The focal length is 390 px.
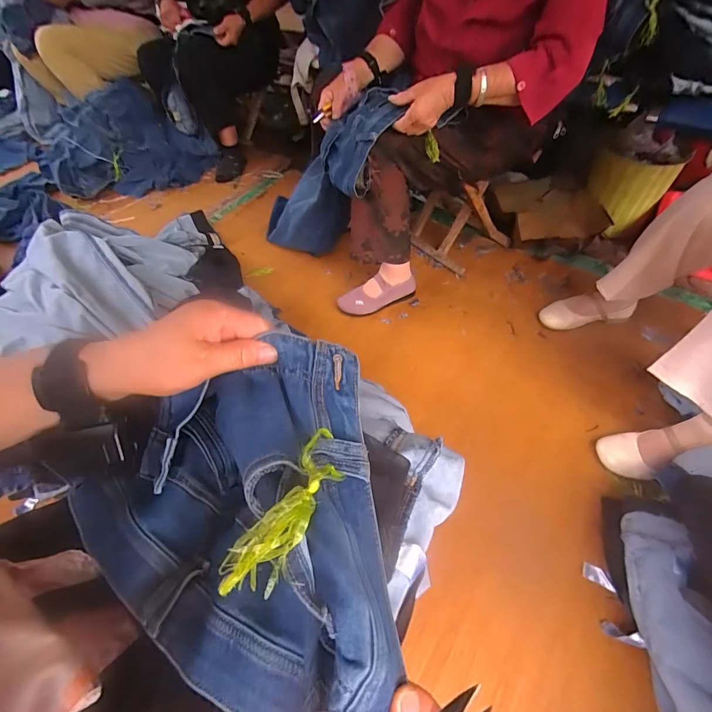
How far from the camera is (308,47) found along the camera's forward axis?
1.182 meters

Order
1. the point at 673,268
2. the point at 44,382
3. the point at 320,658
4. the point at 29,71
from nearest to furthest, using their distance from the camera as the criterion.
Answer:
the point at 320,658 < the point at 44,382 < the point at 673,268 < the point at 29,71

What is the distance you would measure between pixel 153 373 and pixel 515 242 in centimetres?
118.5

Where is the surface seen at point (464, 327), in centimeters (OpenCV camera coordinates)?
(28.4, -7.4, 100.5)

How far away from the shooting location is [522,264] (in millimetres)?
1149

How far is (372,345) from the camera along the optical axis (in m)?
0.996

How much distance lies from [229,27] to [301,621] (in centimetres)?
152.0

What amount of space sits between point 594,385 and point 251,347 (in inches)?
35.24

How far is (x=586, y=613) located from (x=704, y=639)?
157 mm

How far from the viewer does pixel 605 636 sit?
608mm

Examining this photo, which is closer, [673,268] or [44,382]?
[44,382]

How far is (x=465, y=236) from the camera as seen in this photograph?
124.9 cm

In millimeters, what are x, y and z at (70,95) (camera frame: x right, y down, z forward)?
(-1032, -939, 1391)

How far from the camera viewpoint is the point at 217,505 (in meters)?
0.373

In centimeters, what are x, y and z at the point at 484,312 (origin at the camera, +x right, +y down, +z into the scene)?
(35.1, -11.9, 105.0)

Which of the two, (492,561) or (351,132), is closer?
(492,561)

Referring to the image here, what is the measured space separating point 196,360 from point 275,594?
6.64 inches

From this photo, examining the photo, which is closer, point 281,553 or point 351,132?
point 281,553

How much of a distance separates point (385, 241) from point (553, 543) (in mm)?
729

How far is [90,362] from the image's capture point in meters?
0.280

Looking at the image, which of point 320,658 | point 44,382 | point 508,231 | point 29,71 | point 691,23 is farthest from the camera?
point 29,71

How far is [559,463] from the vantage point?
80.1 centimetres

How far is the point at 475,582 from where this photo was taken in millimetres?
676
